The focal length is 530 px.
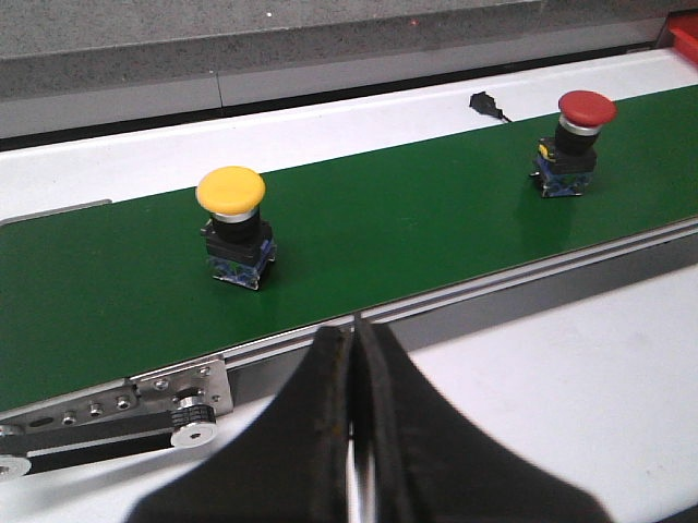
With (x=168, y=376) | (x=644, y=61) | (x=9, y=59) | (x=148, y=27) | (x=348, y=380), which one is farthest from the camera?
(x=644, y=61)

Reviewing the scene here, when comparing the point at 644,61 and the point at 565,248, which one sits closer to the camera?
the point at 565,248

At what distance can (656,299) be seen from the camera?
436 millimetres

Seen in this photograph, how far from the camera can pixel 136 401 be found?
307mm

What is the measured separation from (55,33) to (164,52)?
10.0 centimetres

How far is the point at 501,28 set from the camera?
61.7 cm

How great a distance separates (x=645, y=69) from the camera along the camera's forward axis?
69.0cm

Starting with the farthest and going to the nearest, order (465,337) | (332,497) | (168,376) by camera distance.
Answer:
(465,337) → (168,376) → (332,497)

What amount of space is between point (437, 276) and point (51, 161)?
1.312 ft

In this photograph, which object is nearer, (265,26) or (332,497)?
(332,497)

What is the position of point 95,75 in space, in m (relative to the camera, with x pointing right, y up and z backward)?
(-0.240, 0.153, -0.510)

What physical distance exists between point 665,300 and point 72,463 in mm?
437

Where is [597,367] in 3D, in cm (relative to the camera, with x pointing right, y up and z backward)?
(18.0, -9.5, -39.2)

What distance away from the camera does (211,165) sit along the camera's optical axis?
532mm

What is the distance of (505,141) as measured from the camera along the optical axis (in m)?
0.460

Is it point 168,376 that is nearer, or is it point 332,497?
point 332,497

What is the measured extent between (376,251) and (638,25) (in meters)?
0.556

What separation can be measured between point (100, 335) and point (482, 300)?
0.274 m

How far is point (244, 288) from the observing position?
1.132ft

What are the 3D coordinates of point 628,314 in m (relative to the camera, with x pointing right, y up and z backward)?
(0.220, -0.061, -0.425)

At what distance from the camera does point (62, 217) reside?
383 millimetres

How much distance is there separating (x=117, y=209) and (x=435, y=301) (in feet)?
0.777

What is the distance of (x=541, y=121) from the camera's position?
48.1 cm
